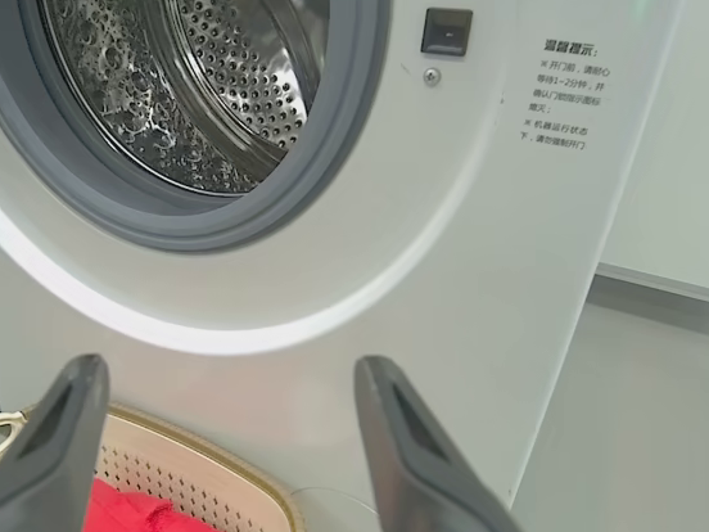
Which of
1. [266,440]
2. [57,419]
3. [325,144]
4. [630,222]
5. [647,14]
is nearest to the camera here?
[57,419]

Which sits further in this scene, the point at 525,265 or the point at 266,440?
the point at 266,440

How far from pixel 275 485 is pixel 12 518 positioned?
40.5 cm

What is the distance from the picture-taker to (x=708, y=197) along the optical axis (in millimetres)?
905

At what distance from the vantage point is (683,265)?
944mm

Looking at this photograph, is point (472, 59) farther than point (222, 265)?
No

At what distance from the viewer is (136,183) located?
480mm

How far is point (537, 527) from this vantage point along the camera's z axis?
63.2 centimetres

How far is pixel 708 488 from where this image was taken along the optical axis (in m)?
0.713

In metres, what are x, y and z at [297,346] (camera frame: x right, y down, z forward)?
(-0.037, 0.052, 0.413)

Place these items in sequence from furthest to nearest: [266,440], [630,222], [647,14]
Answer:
[630,222], [266,440], [647,14]

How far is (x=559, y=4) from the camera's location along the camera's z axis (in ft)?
0.986

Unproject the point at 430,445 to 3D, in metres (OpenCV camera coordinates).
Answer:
(0.011, 0.026, 0.093)

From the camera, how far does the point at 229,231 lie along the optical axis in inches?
16.34

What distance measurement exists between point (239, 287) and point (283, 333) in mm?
45

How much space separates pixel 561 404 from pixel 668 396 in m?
0.141

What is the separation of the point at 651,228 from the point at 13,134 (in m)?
0.802

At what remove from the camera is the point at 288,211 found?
1.303ft

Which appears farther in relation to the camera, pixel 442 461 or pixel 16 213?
pixel 16 213

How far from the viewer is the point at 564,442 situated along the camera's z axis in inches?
29.58

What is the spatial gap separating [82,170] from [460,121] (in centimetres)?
27.9

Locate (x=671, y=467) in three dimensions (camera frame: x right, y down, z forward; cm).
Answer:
(33.5, 21.8, 73.5)

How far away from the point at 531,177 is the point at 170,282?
249 mm
